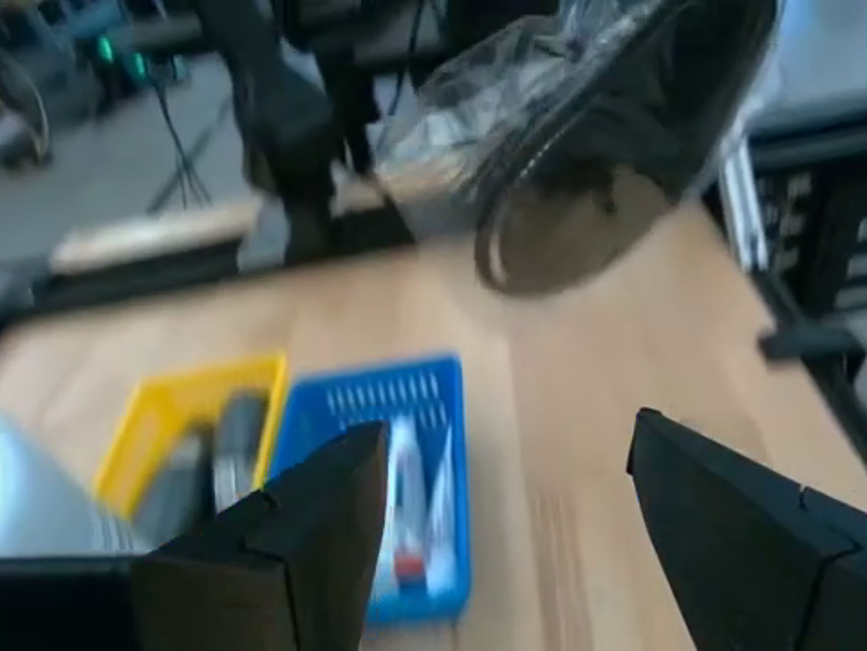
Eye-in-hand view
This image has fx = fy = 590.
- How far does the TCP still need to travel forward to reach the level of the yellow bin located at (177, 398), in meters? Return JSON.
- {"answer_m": 0.279}
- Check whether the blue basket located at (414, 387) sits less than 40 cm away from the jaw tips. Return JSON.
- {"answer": true}
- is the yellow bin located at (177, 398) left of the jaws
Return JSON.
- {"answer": true}
